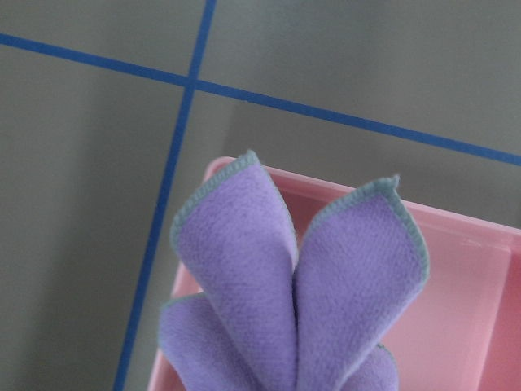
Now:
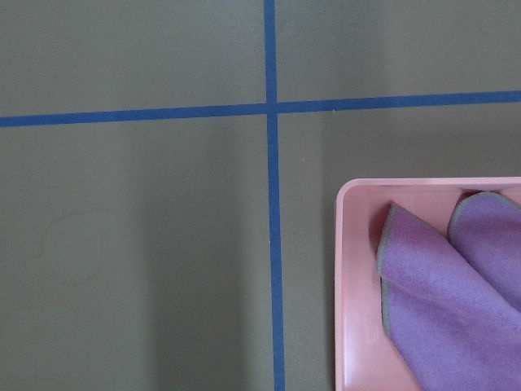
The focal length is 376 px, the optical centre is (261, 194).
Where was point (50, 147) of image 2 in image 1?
out of view
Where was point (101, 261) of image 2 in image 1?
out of view
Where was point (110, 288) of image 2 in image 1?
out of view
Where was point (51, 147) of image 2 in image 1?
out of view
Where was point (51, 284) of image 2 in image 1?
out of view
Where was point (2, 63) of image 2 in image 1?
out of view
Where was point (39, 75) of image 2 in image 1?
out of view
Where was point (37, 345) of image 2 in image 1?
out of view
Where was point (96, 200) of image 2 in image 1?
out of view
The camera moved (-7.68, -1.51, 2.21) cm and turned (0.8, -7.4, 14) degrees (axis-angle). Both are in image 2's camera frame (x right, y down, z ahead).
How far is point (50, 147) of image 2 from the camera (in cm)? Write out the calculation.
Same point in image 1: out of view, so can't triangulate
Depth: about 36.6 cm
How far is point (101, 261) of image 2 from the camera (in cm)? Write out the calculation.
Same point in image 1: out of view, so can't triangulate
Depth: about 36.2 cm
